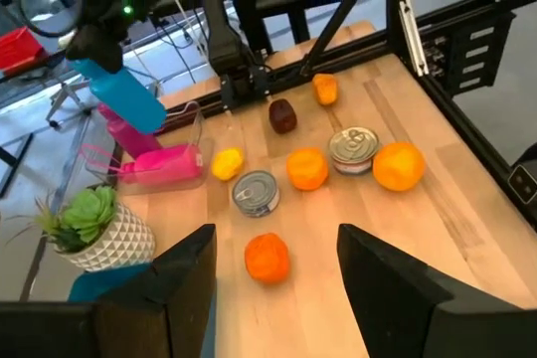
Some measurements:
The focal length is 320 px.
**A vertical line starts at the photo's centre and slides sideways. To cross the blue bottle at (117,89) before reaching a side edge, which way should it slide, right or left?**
left

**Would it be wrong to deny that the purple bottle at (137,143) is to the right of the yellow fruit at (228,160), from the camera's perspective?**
no

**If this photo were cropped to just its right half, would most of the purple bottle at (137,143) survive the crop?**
no

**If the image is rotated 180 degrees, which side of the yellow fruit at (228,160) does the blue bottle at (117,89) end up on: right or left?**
right

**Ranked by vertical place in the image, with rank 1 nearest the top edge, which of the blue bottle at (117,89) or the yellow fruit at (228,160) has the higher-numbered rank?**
the yellow fruit

